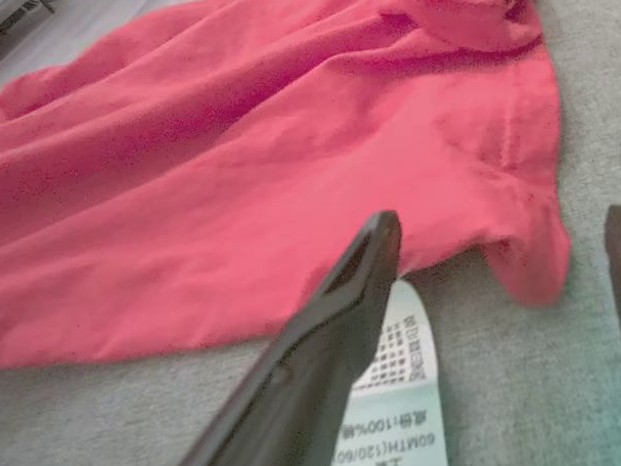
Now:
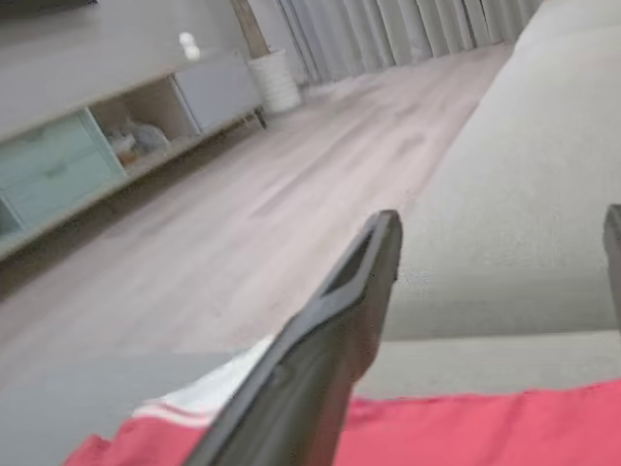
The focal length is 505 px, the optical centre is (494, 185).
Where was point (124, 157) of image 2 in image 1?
out of view
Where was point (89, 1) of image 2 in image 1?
out of view
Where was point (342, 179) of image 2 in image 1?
hidden
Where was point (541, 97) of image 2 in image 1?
out of view
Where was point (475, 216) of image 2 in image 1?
out of view
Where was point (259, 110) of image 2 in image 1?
out of view
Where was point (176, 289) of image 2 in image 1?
out of view
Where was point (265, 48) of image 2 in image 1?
out of view
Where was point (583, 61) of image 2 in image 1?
out of view
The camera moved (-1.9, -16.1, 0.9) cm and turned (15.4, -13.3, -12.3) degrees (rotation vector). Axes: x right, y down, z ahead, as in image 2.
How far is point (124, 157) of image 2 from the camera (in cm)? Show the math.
Same point in image 1: out of view, so can't triangulate
Estimated depth ≈ 227.1 cm
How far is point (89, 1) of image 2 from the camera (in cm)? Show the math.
Same point in image 1: out of view, so can't triangulate
Estimated depth ≈ 229.2 cm
